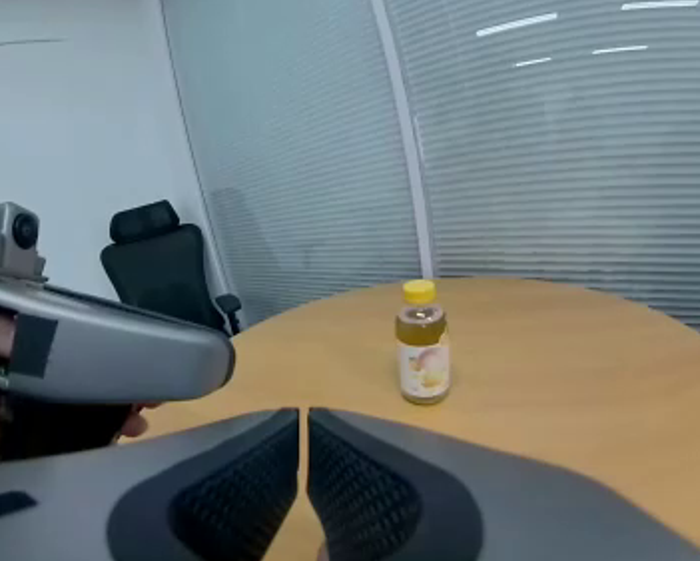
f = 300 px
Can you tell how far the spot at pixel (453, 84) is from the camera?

~67.2 centimeters

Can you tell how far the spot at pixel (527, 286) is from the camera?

~70.4 centimeters

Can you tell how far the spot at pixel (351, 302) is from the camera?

~79.7 centimeters

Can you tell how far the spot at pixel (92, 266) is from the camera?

~114.1 centimeters

